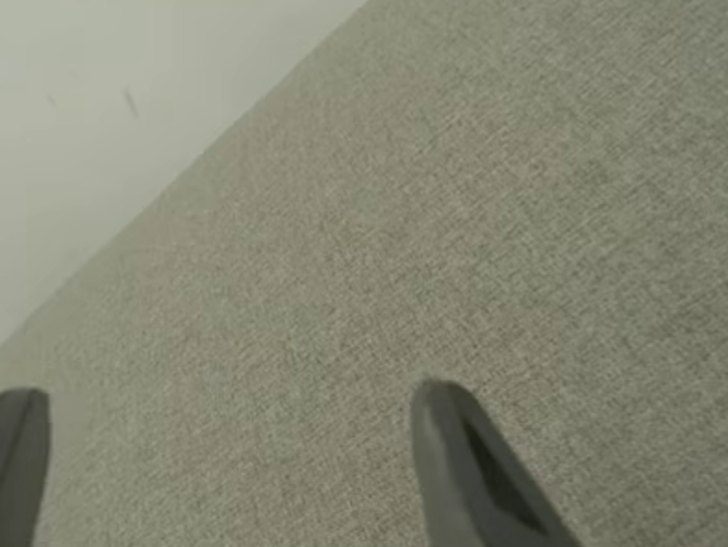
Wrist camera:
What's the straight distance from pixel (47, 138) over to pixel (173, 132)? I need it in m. roughly 0.077 metres
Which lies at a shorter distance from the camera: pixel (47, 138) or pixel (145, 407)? Pixel (145, 407).
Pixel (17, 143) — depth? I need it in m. Looks like 0.541 metres.
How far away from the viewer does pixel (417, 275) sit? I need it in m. 0.235 metres, roughly.
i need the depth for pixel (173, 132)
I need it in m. The camera is 0.561 metres from pixel (173, 132).
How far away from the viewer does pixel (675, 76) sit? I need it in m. 0.223 metres, roughly.
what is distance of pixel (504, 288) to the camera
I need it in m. About 0.213 metres.
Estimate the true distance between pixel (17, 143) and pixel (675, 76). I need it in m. It comes to 0.427 metres.
